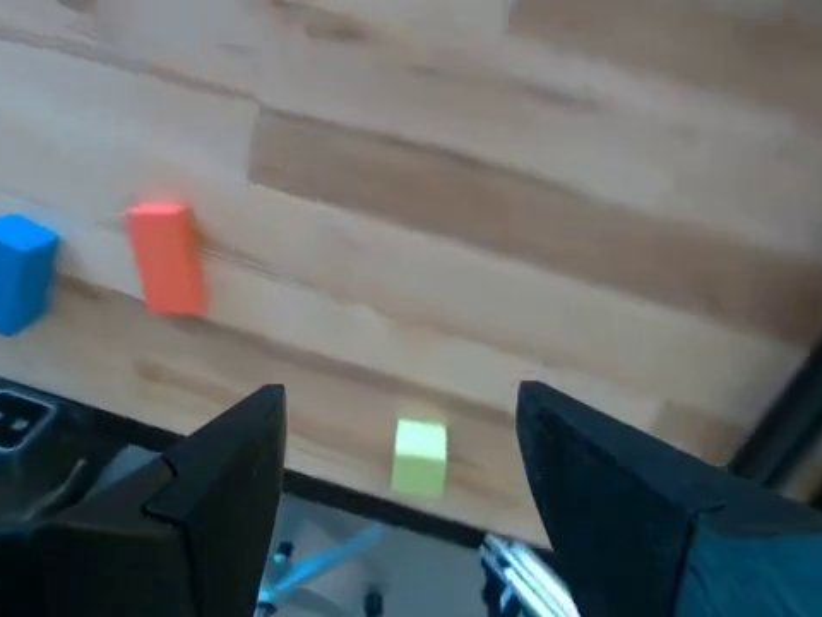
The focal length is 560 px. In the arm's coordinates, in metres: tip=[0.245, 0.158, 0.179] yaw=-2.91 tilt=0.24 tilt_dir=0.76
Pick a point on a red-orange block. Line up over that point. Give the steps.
Red-orange block: at (160, 221)
Spot straight below the gripper: (454, 175)
Error right in the image ≈ -0.151 m
Error up in the image ≈ -0.026 m
Image right, in the arm's axes = (cos(yaw), sin(yaw)) = (cos(-2.91), sin(-2.91)) = (-0.973, -0.230)
Image up, in the arm's axes = (-sin(yaw), cos(yaw)) = (0.230, -0.973)
Move = error right · image right + error up · image up = -0.151 · (-0.973, -0.230) + (-0.026) · (0.230, -0.973) = (0.141, 0.060) m
Goal = tip + move = (0.245, 0.158) + (0.141, 0.060) = (0.386, 0.218) m
Length of the move = √(0.141² + 0.060²) = 0.153 m
Lined up to begin with (within 0.02 m)? 0.153 ≥ 0.02, so no
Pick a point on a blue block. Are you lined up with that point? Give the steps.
Blue block: at (14, 245)
Spot straight below the gripper: (454, 175)
Error right in the image ≈ -0.229 m
Error up in the image ≈ -0.038 m
Image right, in the arm's axes = (cos(yaw), sin(yaw)) = (cos(-2.91), sin(-2.91)) = (-0.973, -0.230)
Image up, in the arm's axes = (-sin(yaw), cos(yaw)) = (0.230, -0.973)
Move = error right · image right + error up · image up = -0.229 · (-0.973, -0.230) + (-0.038) · (0.230, -0.973) = (0.214, 0.090) m
Goal = tip + move = (0.245, 0.158) + (0.214, 0.090) = (0.459, 0.248) m
Length of the move = √(0.214² + 0.090²) = 0.232 m
Lined up (within 0.02 m)? 0.232 ≥ 0.02, so no
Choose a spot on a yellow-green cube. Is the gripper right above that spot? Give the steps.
Yellow-green cube: at (418, 479)
Spot straight below the gripper: (454, 175)
Error right in the image ≈ -0.006 m
Error up in the image ≈ -0.167 m
Image right, in the arm's axes = (cos(yaw), sin(yaw)) = (cos(-2.91), sin(-2.91)) = (-0.973, -0.230)
Image up, in the arm's axes = (-sin(yaw), cos(yaw)) = (0.230, -0.973)
Move = error right · image right + error up · image up = -0.006 · (-0.973, -0.230) + (-0.167) · (0.230, -0.973) = (-0.033, 0.164) m
Goal = tip + move = (0.245, 0.158) + (-0.033, 0.164) = (0.212, 0.322) m
Length of the move = √((-0.033)² + 0.164²) = 0.167 m
Lined up (within 0.02 m)? 0.167 ≥ 0.02, so no
